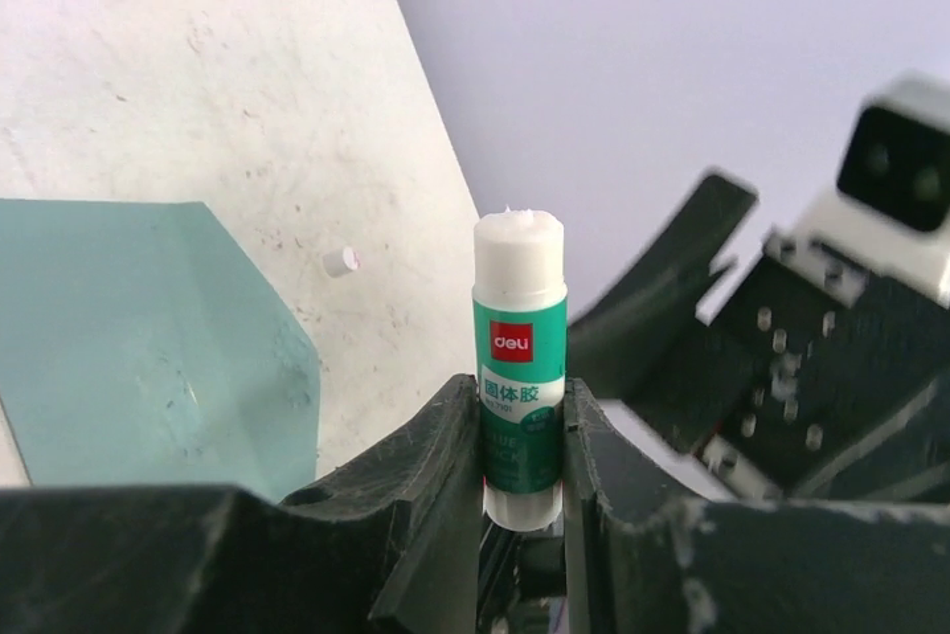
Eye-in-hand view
[INFO] width of the glue stick in scene: 18 mm
[INFO] depth of the glue stick: 106 mm
